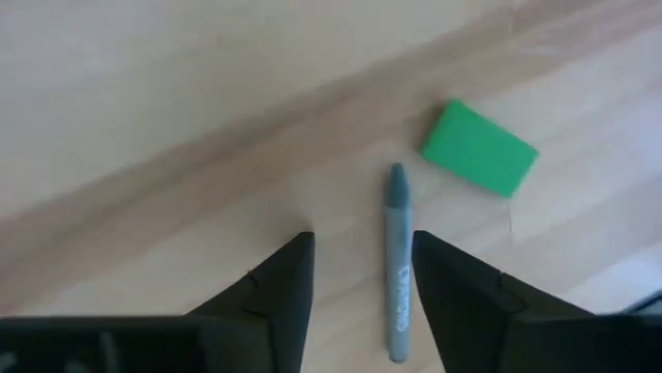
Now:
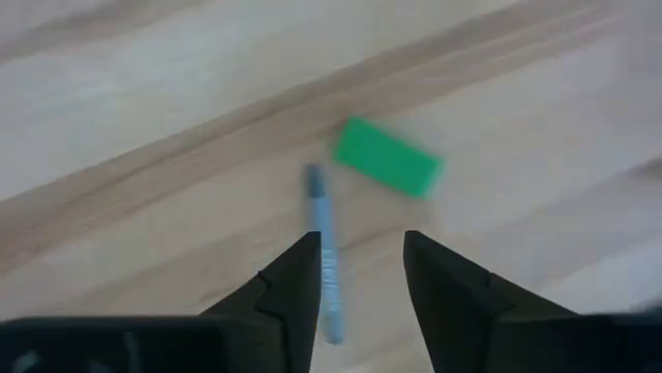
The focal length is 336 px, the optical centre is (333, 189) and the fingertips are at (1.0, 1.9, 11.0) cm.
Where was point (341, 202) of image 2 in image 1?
[422, 206]
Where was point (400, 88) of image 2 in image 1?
[503, 61]
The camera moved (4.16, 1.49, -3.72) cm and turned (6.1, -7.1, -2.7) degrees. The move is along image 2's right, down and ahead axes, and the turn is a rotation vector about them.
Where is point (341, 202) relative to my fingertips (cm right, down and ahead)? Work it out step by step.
Match in image 1: (422, 206)
Lens distortion: small
Corrected for the turn = (422, 206) rotated by (-6.1, 7.1, 2.7) degrees = (468, 249)
Shift in x = 468 - 341 = 127 px
Pixels from centre = 468 - 333 = 135 px
Depth = (focal length · move right - pixels from centre · move ahead) / shift = (336 · 4.16 - 135 · (-3.72)) / 127 = (1397.76 - (-502.2)) / 127 = 1899.96 / 127 = 15.0 cm
Right of the camera = (x - centre x) · depth / focal length = (341 - 333) · 15.0 / 336 = 0.4 cm
Down from the camera = (y - centre y) · depth / focal length = (202 - 189) · 15.0 / 336 = 0.6 cm
Offset = (right, down, depth) - fingertips = (0.4, 0.6, 15.0) - (1.0, 1.9, 11.0) = (-0.6, -1.3, 4.0) cm
If I closed now, would that point be between the fingertips? no
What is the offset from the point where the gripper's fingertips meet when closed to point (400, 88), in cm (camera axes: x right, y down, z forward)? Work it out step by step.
Match in image 1: (503, 61)
Lens distortion: small
Corrected for the turn = (503, 61) rotated by (-6.1, 7.1, 2.7) degrees = (557, 102)
Shift in x = 557 - 400 = 157 px
Pixels from centre = 557 - 333 = 224 px
Depth = (focal length · move right - pixels from centre · move ahead) / shift = (336 · 4.16 - 224 · (-3.72)) / 157 = (1397.76 - (-833.28)) / 157 = 2231.04 / 157 = 14.2 cm
Right of the camera = (x - centre x) · depth / focal length = (400 - 333) · 14.2 / 336 = 2.8 cm
Down from the camera = (y - centre y) · depth / focal length = (88 - 189) · 14.2 / 336 = -4.3 cm
Offset = (right, down, depth) - fingertips = (2.8, -4.3, 14.2) - (1.0, 1.9, 11.0) = (1.8, -6.2, 3.2) cm
If I closed now, would that point be between the fingertips? no
